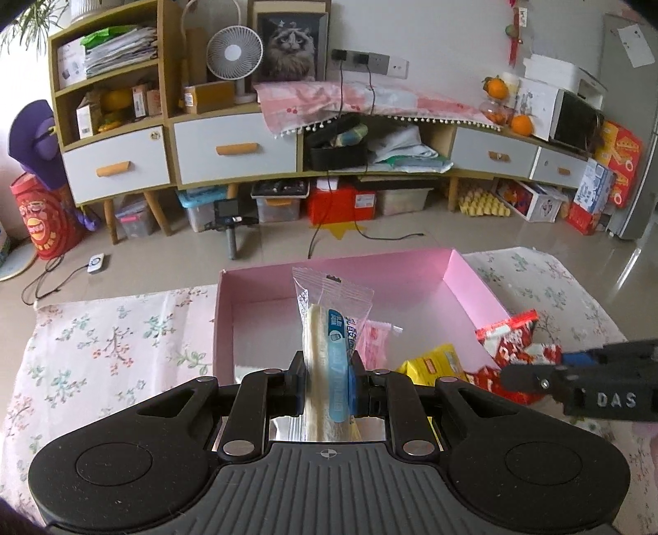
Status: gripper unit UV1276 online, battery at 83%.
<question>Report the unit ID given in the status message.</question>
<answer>The unit ID is UV1276.</answer>
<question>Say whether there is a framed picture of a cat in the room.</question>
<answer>Yes, a framed picture of a cat stands behind the fan.</answer>
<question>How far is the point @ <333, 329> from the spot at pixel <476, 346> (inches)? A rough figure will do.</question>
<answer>~8 inches.</answer>
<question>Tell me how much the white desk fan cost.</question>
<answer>Can't tell from the photo.</answer>
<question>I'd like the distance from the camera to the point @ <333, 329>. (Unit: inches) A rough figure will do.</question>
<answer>~5 inches.</answer>
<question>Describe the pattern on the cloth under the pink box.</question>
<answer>The cloth is white with small sprigs of flowers and leaves.</answer>
